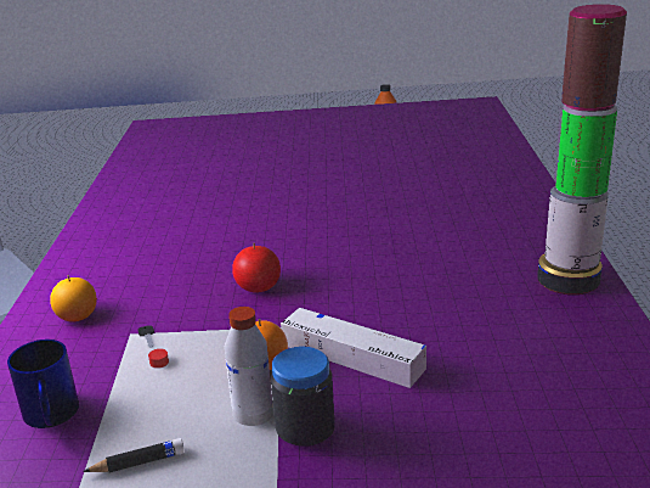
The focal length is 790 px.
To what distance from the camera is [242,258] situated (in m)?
1.183

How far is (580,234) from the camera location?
3.705ft

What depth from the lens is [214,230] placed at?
1.416 m

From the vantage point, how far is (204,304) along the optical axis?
118.8cm

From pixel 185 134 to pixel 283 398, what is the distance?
115.7 centimetres

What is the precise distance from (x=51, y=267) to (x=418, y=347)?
67.0 centimetres

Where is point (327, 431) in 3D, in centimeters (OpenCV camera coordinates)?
(0.2, 21.2, 90.0)

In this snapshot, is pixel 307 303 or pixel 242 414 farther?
pixel 307 303

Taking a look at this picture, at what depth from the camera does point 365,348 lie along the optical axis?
100.6 cm

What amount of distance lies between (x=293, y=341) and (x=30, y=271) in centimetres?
152.4

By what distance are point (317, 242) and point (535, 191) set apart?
1.405 ft

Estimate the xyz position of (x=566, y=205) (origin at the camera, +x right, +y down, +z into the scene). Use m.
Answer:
(0.326, -0.053, 1.118)

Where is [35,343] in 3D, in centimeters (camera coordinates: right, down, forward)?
(-36.3, 12.6, 96.6)

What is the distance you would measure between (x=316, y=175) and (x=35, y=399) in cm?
83.7

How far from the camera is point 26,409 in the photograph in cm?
93.5

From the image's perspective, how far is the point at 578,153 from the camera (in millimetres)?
1082

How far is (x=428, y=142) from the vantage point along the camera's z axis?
1.751m

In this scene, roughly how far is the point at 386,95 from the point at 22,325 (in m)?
1.453

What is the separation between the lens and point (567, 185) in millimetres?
1110
